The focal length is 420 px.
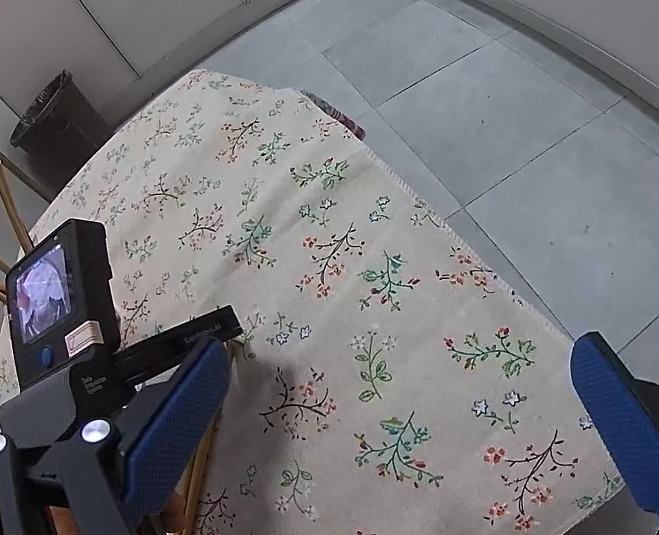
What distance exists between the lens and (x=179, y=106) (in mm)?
517

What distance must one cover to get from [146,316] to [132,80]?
1.080m

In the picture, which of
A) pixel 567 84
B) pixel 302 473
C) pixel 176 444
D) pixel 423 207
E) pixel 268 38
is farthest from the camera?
pixel 268 38

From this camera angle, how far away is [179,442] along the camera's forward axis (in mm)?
86

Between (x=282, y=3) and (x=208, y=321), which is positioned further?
(x=282, y=3)

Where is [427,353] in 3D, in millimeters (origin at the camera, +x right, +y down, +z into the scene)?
(58, 53, 250)

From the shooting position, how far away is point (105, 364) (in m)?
0.181

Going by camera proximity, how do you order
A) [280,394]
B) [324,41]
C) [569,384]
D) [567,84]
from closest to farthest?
1. [569,384]
2. [280,394]
3. [567,84]
4. [324,41]

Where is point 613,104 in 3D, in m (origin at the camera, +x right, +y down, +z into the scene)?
(0.462, -0.264, 0.545)

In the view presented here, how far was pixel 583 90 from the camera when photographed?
581mm

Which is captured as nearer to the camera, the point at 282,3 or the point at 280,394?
the point at 280,394

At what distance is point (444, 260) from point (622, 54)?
0.504m

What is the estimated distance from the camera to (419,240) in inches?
11.30

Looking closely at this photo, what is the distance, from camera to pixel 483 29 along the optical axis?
0.749m

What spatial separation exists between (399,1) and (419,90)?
0.398 meters

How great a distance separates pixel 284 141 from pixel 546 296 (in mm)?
365

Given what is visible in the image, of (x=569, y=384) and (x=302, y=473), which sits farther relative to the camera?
(x=302, y=473)

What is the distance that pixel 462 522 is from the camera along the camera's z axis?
0.195 meters

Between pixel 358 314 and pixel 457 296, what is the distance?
67 millimetres

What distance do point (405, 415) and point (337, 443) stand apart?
0.154 feet

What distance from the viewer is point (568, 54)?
628 mm

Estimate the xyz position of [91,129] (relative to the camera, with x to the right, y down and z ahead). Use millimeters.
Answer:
(-683, -357, 1008)

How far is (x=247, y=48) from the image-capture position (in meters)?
1.101
